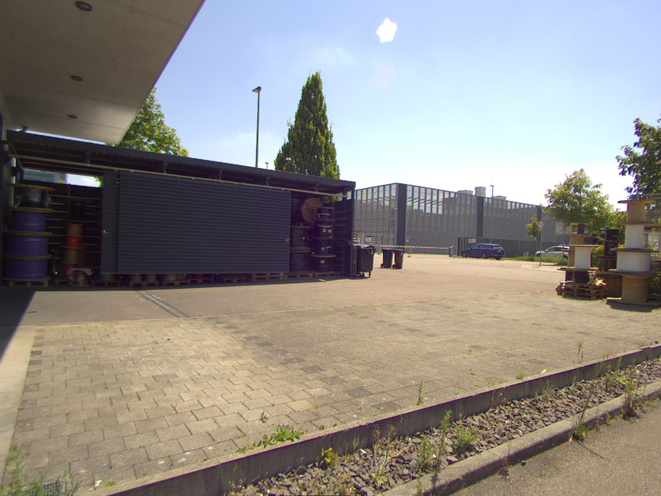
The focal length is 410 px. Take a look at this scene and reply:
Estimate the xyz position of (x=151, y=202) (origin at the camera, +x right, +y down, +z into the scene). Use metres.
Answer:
(-5.15, -1.27, 11.61)

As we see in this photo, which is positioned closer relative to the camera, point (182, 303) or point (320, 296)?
point (182, 303)

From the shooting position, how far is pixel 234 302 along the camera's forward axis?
8427 millimetres

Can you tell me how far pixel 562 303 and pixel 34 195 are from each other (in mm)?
13510

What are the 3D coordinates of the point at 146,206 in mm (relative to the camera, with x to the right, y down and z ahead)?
(-5219, -1141, 11423)

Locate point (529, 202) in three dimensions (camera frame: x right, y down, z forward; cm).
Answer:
(3482, -767, 7214)

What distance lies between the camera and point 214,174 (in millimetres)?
14525

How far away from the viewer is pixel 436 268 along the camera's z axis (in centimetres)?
1915

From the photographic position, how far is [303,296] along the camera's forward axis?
9471 millimetres

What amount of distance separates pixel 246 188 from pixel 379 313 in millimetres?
7331

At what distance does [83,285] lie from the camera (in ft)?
34.1

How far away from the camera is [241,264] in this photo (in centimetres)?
1312

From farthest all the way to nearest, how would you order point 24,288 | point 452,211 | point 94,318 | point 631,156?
point 452,211 → point 631,156 → point 24,288 → point 94,318

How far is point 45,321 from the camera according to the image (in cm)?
566

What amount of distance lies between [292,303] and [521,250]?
41742 millimetres

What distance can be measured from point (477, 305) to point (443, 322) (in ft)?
8.34

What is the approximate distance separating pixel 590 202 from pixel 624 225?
23.4 meters

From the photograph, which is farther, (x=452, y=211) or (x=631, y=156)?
(x=452, y=211)

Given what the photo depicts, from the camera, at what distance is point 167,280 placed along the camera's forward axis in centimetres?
1254

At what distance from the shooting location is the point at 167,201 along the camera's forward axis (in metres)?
11.8

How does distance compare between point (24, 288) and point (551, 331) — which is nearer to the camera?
point (551, 331)

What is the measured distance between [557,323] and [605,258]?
692 centimetres

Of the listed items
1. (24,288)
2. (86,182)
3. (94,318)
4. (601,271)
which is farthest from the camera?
(86,182)
